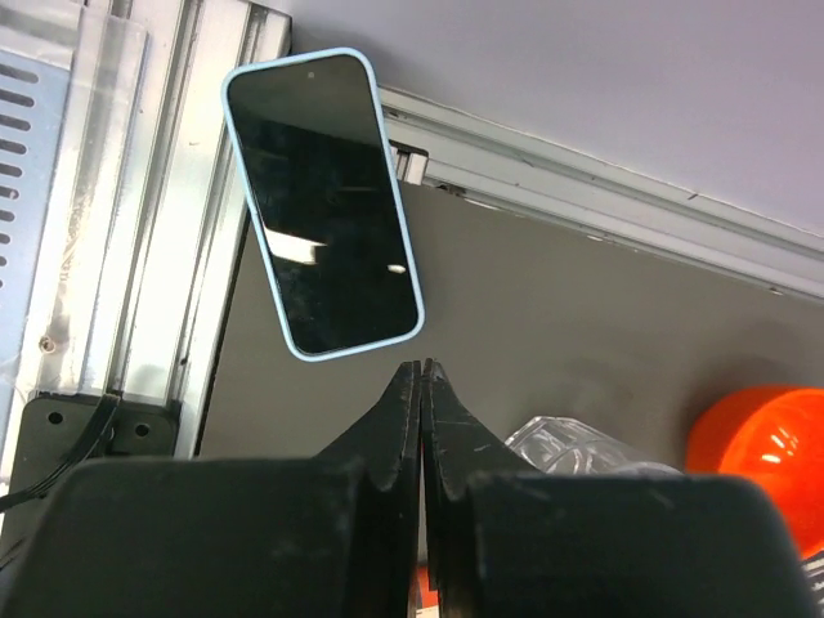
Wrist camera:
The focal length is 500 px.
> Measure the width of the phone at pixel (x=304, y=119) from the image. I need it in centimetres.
7.7 cm.
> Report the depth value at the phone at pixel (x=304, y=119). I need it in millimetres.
253 mm.
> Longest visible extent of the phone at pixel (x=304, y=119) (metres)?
0.153 m.
